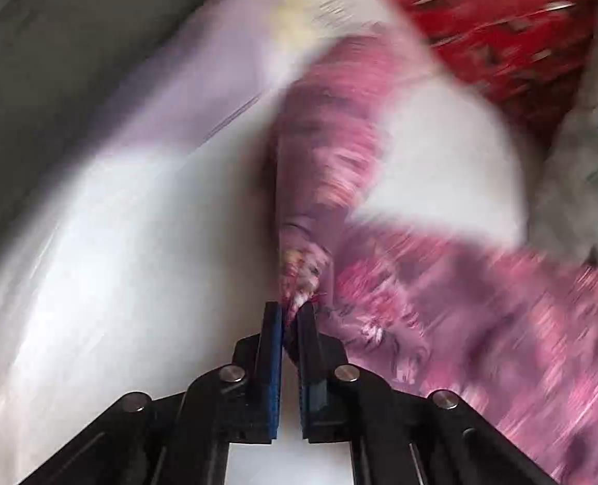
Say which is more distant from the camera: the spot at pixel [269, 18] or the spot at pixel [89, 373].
The spot at pixel [269, 18]

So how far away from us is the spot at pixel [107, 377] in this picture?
14.1 cm

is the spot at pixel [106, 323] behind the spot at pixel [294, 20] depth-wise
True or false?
False

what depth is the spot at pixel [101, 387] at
13.8 cm

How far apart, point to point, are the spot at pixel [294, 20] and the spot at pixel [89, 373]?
32.5 cm

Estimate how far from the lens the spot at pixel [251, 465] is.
13.8 cm

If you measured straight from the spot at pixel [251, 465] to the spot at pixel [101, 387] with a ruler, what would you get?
9.2 cm

